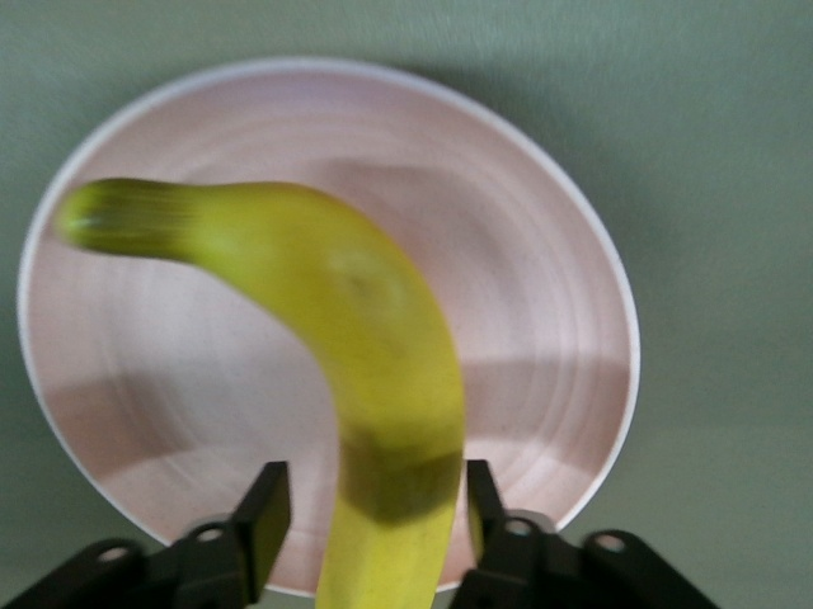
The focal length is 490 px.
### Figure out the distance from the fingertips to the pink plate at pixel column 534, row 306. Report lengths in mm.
80 mm

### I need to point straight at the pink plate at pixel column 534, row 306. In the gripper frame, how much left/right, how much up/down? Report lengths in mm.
right 53 mm, then up 59 mm

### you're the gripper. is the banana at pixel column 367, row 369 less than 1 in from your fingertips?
no

